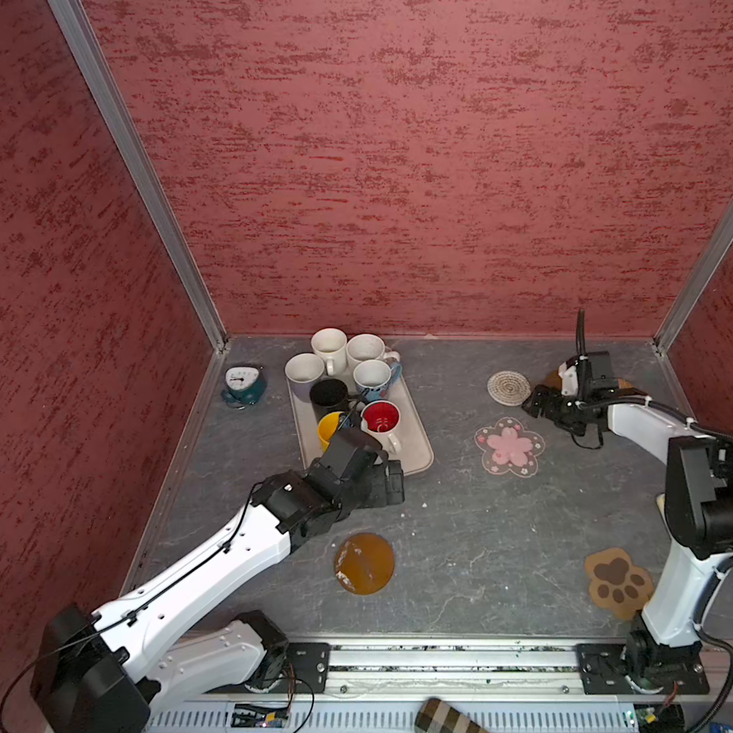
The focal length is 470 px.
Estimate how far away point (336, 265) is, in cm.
109.0
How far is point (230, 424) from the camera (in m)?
1.07
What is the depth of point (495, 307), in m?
1.19
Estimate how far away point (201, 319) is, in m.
1.20
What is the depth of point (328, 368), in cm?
106.1
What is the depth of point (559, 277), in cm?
111.2
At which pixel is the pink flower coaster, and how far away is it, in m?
(507, 446), 1.031 m
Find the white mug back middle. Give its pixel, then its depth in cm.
(330, 344), 112.4 cm
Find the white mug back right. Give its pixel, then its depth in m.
(362, 348), 1.132 m
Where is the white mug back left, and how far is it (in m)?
(303, 369), 1.078 m
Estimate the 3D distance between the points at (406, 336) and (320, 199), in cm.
43.5
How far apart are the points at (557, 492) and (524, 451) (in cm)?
11.0
